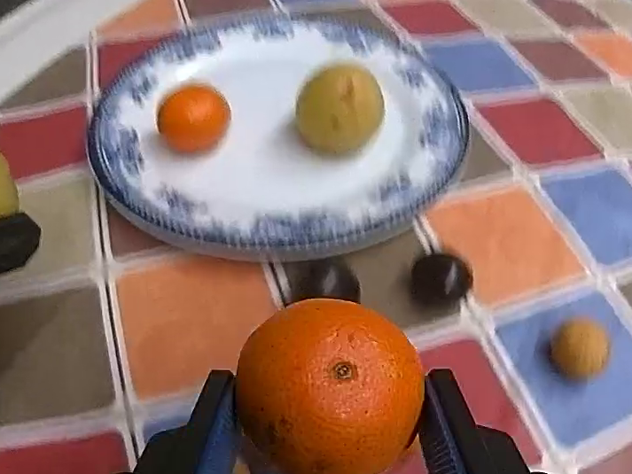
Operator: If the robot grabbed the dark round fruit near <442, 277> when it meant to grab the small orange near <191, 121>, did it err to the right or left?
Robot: Right.
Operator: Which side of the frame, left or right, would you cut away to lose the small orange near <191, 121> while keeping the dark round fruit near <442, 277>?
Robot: Left.
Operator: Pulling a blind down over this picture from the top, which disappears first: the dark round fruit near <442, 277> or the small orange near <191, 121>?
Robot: The small orange.
